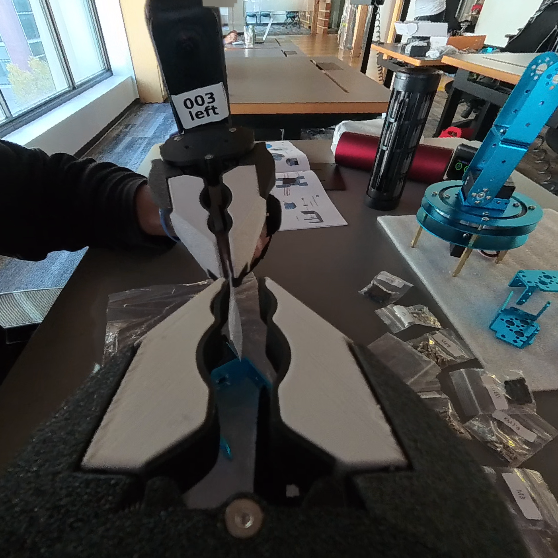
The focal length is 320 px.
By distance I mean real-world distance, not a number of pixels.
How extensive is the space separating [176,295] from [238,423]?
0.176m

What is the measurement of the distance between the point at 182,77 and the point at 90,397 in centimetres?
23.1

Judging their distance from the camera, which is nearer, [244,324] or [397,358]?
[397,358]

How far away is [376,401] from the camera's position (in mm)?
76

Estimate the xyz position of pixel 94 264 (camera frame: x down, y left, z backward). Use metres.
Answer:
(-0.017, 0.246, -0.407)

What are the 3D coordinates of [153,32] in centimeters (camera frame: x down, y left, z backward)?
(-14.6, 7.7, -20.5)

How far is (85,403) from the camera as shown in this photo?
0.069 m

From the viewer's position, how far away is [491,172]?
1.210ft

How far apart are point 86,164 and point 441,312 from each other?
461 millimetres

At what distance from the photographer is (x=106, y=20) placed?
156.68 inches

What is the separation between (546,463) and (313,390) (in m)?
0.271

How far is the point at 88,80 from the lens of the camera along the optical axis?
11.934 ft

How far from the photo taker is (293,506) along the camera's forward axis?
20.3 centimetres

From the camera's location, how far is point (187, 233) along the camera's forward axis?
19.3 cm

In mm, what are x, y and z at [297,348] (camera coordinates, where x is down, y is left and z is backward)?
(21, -5, -92)

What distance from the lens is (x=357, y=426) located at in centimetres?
6.9

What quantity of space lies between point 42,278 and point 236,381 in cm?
172.8

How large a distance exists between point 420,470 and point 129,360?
0.074 metres

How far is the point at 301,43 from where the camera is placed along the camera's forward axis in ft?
17.306
